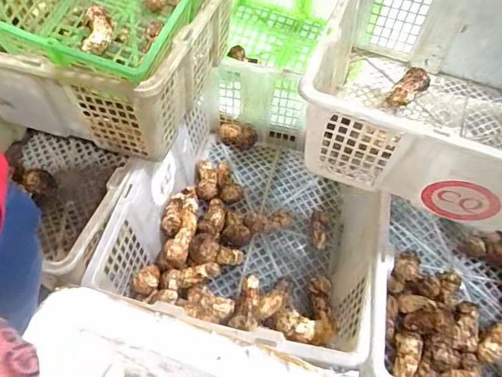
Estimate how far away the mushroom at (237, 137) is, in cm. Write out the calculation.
Edges: (218, 128), (256, 141)
Real size ~ 8.1 cm
Size in pixels = sqrt((256 - 218)**2 + (141 - 128)**2) = 40 px
Focal length ~ 430 px
Depth = focal length * real size / size in pixels = 430 * 8.1 / 40 = 87.1 cm
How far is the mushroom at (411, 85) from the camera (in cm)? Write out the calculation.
Edges: (425, 70), (392, 108)
Real size ~ 8.0 cm
Size in pixels = sqrt((425 - 392)**2 + (108 - 70)**2) = 50 px
Depth = focal length * real size / size in pixels = 430 * 8.0 / 50 = 68.8 cm
